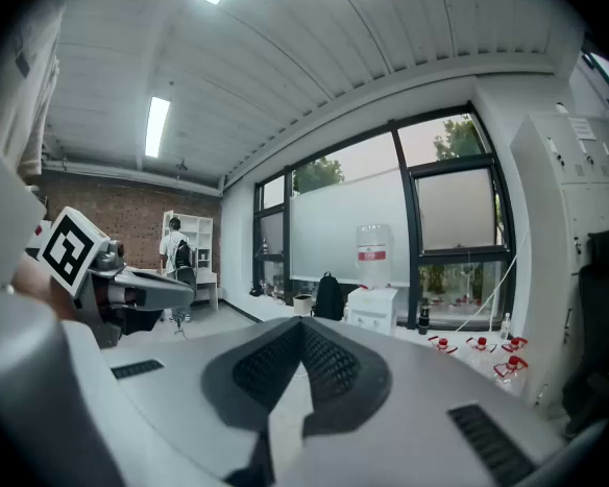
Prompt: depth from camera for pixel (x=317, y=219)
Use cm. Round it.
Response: 211

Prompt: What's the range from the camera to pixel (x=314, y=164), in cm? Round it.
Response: 220

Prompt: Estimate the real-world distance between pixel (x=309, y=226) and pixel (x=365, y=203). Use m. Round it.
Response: 0.84

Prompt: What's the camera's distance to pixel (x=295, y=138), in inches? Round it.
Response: 76

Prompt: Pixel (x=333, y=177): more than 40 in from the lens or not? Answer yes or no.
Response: yes

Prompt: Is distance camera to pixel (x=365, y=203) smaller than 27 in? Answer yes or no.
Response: no

